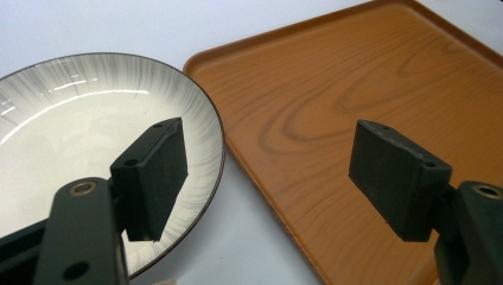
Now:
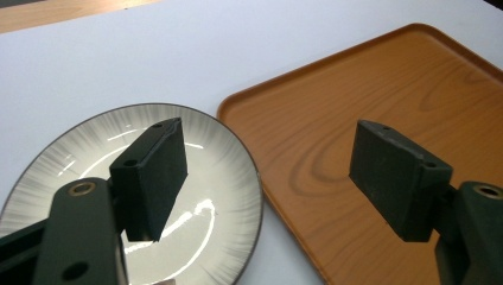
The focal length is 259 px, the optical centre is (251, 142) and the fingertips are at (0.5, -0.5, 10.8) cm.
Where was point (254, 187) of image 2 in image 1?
[216, 140]
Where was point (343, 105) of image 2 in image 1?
[319, 68]
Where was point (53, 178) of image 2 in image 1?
out of view
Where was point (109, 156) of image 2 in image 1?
[56, 106]
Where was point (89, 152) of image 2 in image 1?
[32, 101]
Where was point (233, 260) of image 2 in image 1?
[187, 212]
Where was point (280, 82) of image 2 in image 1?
[253, 43]
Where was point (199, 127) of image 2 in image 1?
[162, 80]
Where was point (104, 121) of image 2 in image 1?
[53, 69]
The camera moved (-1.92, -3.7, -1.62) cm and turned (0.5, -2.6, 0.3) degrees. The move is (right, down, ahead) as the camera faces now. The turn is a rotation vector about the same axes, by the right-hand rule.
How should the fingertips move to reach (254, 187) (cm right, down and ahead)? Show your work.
Same point in image 1: (216, 140)
Lens distortion: small
With the camera's turn undone = (216, 140) rotated by (-0.5, 2.6, -0.3) degrees = (228, 142)
Disparity in y = 142 − 187 = -45 px
Pixels from centre = 142 − 142 = 0 px
Depth = (focal length × move down − pixels from centre × move ahead) ÷ disparity = (259 × (-3.7) − 0 × (-1.62)) ÷ (-45) = (-958.3 − 0) ÷ (-45) = -958.3 ÷ (-45) = 21.3 cm
Right of the camera = (x − centre x) × depth ÷ focal length = (254 − 251) × 21.3 ÷ 259 = 0.2 cm
Down from the camera = (y − centre y) × depth ÷ focal length = (187 − 142) × 21.3 ÷ 259 = 3.7 cm
From the fingertips = (right, down, depth) − fingertips = (0.2, 3.7, 21.3) − (0.5, -0.5, 10.8) = (-0.3, 4.2, 10.5) cm
Between the fingers? no
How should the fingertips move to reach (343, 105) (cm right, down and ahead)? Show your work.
Same point in image 1: (319, 68)
Lens distortion: small
With the camera's turn undone = (319, 68) rotated by (-0.5, 2.6, -0.3) degrees = (331, 69)
Disparity in y = 69 − 105 = -36 px
Pixels from centre = 69 − 142 = -73 px
Depth = (focal length × move down − pixels from centre × move ahead) ÷ disparity = (259 × (-3.7) − (-73) × (-1.62)) ÷ (-36) = (-958.3 − 118.26) ÷ (-36) = -1076.56 ÷ (-36) = 29.9 cm
Right of the camera = (x − centre x) × depth ÷ focal length = (343 − 251) × 29.9 ÷ 259 = 10.6 cm
Down from the camera = (y − centre y) × depth ÷ focal length = (105 − 142) × 29.9 ÷ 259 = -4.3 cm
From the fingertips = (right, down, depth) − fingertips = (10.6, -4.3, 29.9) − (0.5, -0.5, 10.8) = (10.1, -3.8, 19.1) cm
Between the fingers? no
